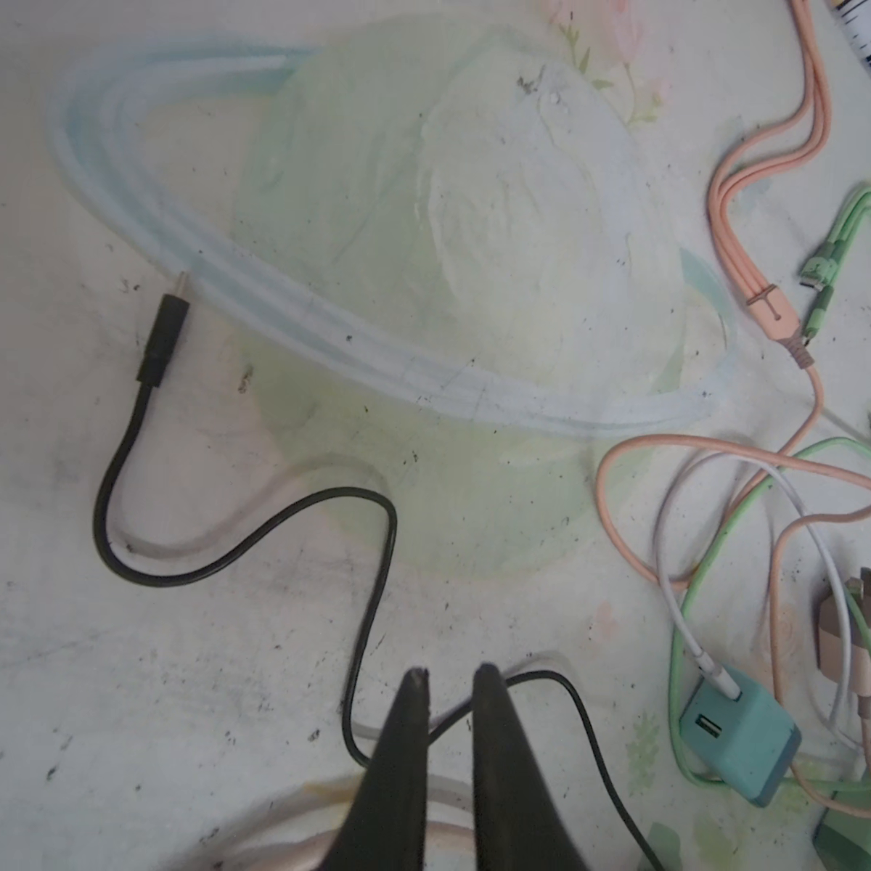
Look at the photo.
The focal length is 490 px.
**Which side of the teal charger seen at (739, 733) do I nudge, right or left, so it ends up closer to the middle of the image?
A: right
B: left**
A

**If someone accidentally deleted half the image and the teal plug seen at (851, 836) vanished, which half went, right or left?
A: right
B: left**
A

